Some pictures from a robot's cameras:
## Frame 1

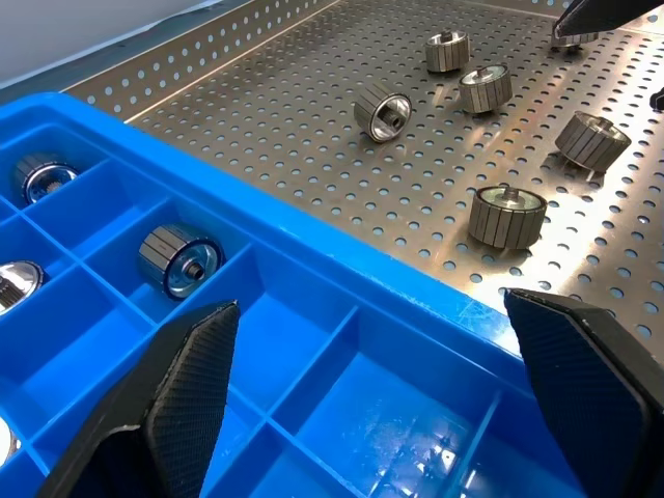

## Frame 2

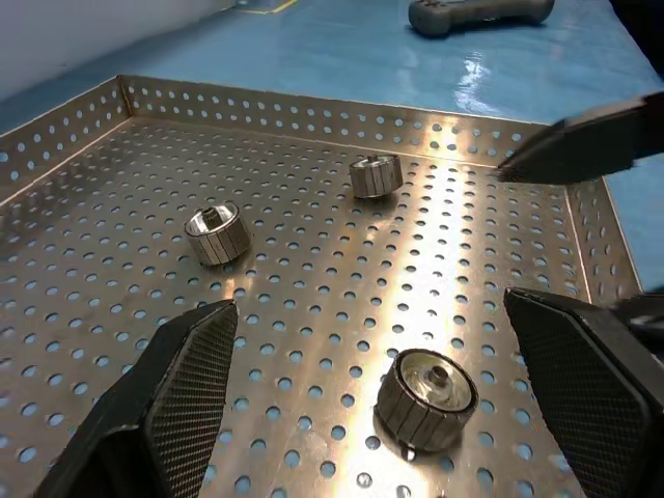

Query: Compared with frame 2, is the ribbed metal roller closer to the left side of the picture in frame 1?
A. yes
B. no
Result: B
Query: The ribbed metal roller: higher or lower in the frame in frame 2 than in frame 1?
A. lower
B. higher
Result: A
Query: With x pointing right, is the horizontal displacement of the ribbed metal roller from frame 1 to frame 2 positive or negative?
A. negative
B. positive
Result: A
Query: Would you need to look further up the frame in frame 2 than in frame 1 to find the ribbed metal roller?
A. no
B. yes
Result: A
